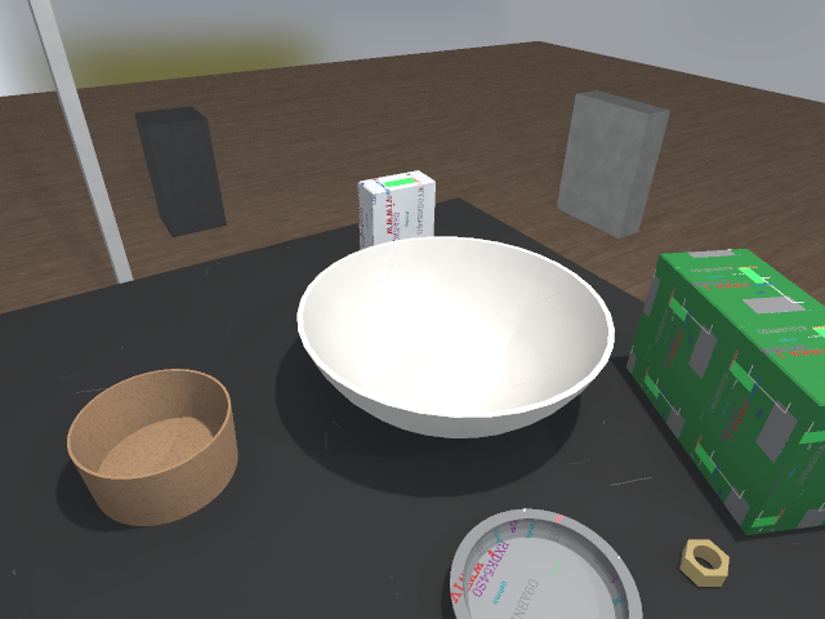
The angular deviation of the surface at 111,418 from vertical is 3 deg.
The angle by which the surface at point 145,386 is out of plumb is 3 deg.
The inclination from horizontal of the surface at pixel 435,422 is 68 deg.
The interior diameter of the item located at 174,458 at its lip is 6.7 centimetres.
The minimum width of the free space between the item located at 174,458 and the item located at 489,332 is 4.3 centimetres.
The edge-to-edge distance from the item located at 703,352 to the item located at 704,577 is 2.3 centimetres.
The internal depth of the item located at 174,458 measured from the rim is 3.1 centimetres.
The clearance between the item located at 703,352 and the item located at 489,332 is 2.6 centimetres.
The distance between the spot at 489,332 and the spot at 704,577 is 17.9 centimetres.
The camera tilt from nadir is 56 deg.
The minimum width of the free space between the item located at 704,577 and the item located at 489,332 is 7.4 centimetres.
